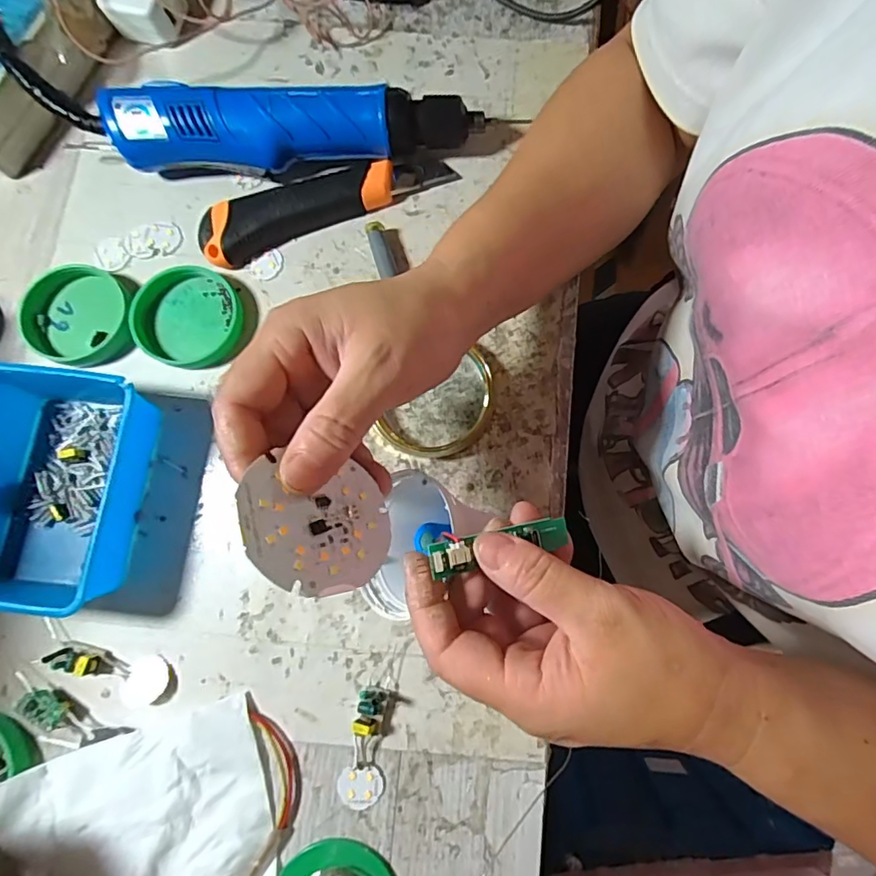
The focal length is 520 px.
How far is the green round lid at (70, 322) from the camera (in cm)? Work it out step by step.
Edge pixels: (18, 316), (129, 316)
Physical size across the line of sight: about 6.9 cm
Size in the image = 129 - 18 = 111 px
Distance = focal length * physical size / size in the image = 520 * 6.9 / 111 = 32.3 cm
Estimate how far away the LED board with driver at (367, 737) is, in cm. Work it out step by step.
Edge pixels: (384, 689), (355, 811)
Physical size across the line of sight: about 6.8 cm
Size in the image = sqrt((384 - 355)^2 + (811 - 689)^2) = 125 px
Distance = focal length * physical size / size in the image = 520 * 6.8 / 125 = 28.3 cm
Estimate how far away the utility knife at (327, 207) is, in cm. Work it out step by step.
Edge pixels: (208, 263), (446, 164)
Physical size across the line of sight: about 16.9 cm
Size in the image = sqrt((446 - 208)^2 + (263 - 164)^2) = 258 px
Distance = focal length * physical size / size in the image = 520 * 16.9 / 258 = 34.1 cm
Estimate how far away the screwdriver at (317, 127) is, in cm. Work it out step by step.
Edge pixels: (99, 122), (485, 127)
Physical size across the line of sight: about 25.1 cm
Size in the image = sqrt((485 - 99)^2 + (127 - 122)^2) = 386 px
Distance = focal length * physical size / size in the image = 520 * 25.1 / 386 = 33.8 cm
